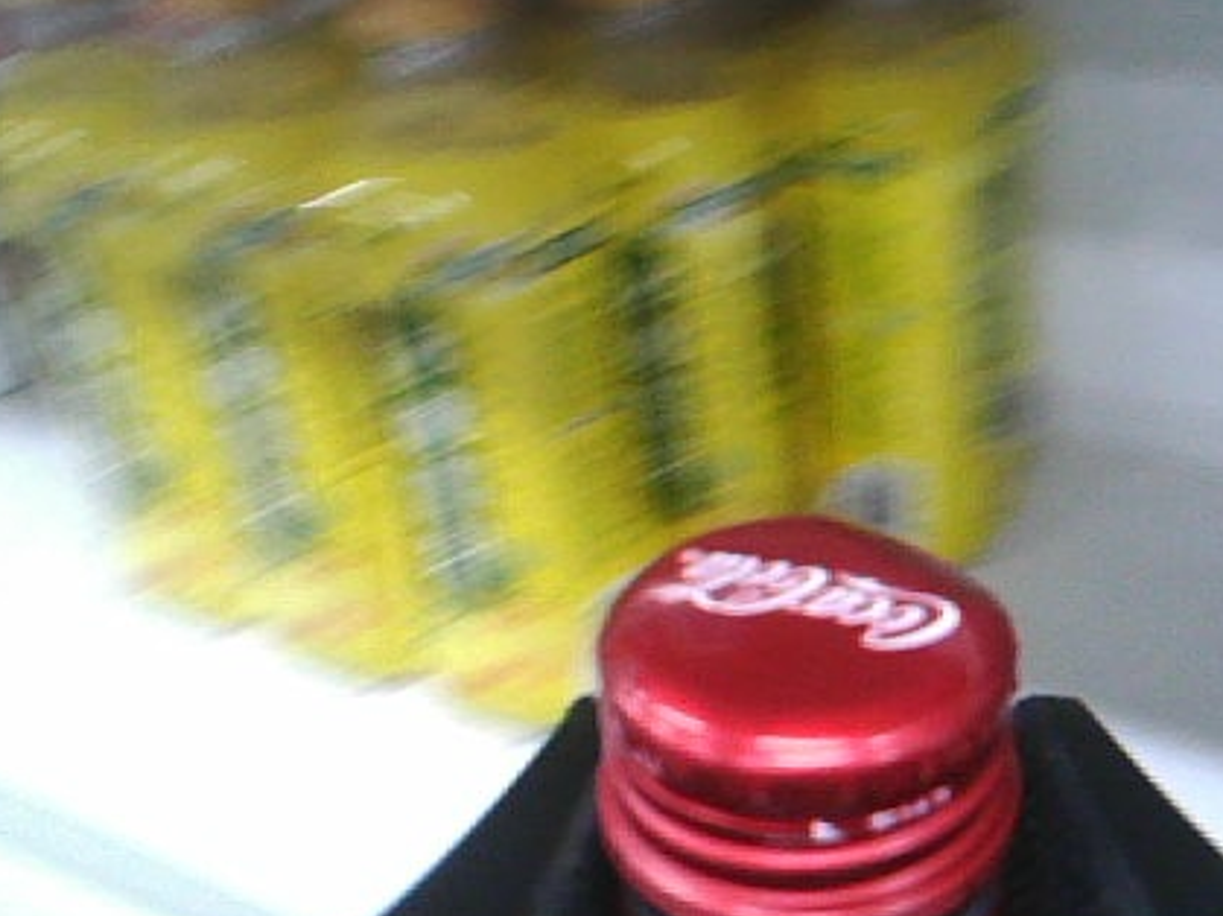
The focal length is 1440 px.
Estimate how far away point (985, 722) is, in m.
0.090
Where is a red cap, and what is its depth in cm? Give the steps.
Position in the image: (809, 771)
Endpoints: (602, 735), (1008, 735)
Span in the image = 1008 - 602 = 406 px
Physical span: about 2.5 cm
Depth = focal length * physical span / span in the image = 1440 * 2.5 / 406 = 8.9 cm
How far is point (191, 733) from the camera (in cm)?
43.3
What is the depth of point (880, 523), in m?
0.477
